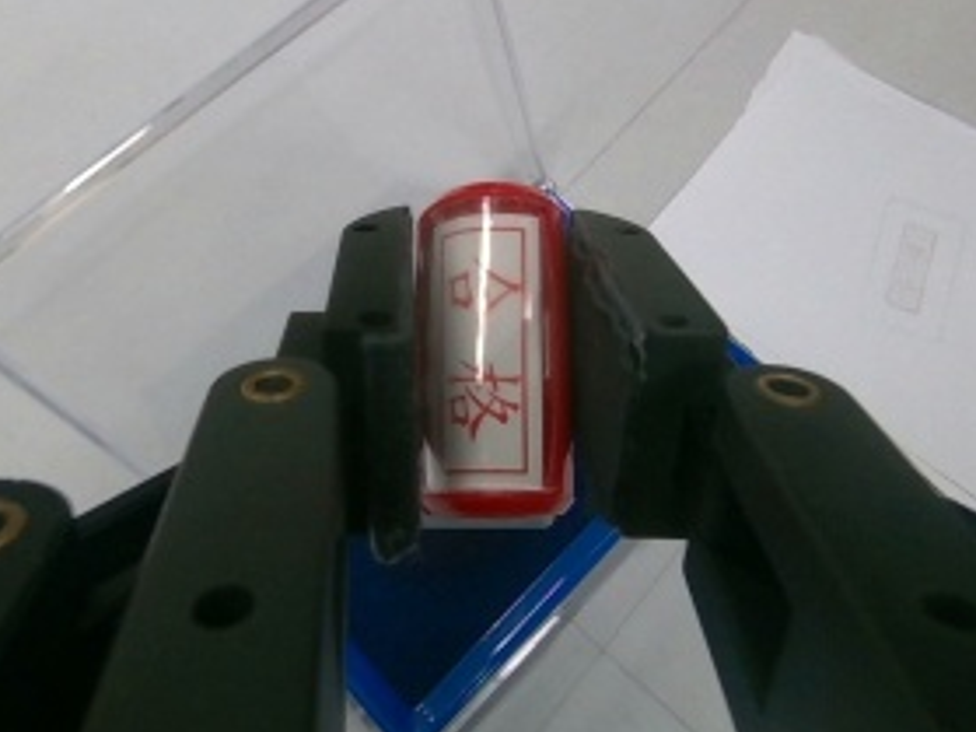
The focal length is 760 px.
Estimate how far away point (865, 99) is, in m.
0.25
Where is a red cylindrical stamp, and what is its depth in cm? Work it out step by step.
Pixel: (491, 232)
Opposite edges: (488, 183), (499, 519)
Size in the image = √((499 - 488)² + (519 - 183)²) = 336 px
Physical size ≈ 4.7 cm
Depth = focal length × physical size / size in the image = 760 × 4.7 / 336 = 10.6 cm
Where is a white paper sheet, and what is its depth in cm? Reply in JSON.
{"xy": [907, 260], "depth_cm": 22.6}
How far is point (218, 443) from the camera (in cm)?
7.1
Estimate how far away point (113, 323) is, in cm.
23.1
